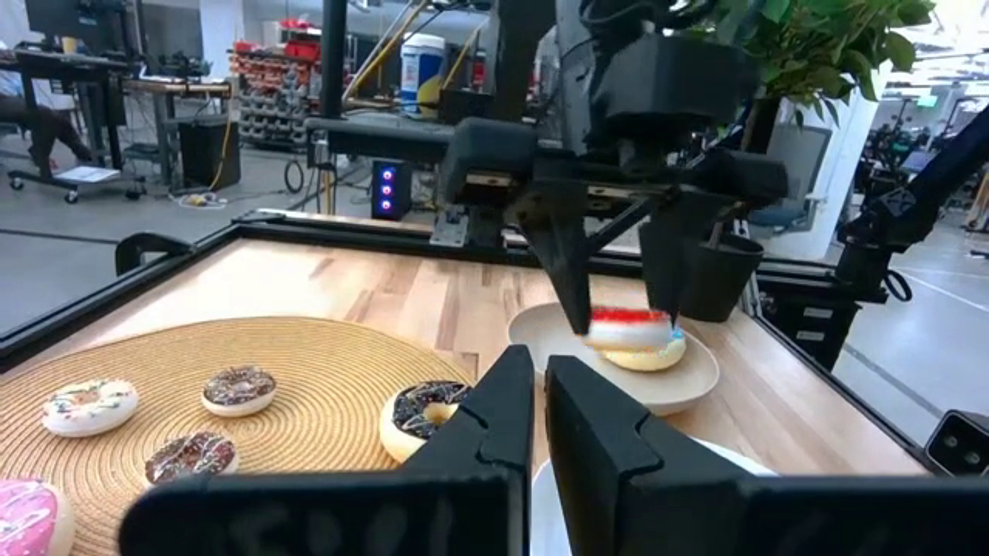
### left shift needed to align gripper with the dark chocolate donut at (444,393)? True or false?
True.

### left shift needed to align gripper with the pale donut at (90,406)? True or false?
True.

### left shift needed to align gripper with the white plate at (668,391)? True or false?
False.

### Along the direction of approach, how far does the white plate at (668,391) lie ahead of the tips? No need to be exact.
31 centimeters.

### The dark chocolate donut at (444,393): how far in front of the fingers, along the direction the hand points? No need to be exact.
22 centimeters.

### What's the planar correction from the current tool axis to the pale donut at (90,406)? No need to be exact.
Left: 29 centimeters; down: 14 centimeters.

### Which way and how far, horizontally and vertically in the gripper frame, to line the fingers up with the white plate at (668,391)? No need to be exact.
Right: 15 centimeters; down: 20 centimeters.

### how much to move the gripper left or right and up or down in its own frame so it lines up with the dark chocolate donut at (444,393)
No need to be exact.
Left: 5 centimeters; down: 15 centimeters.

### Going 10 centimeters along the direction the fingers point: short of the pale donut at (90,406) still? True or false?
True.

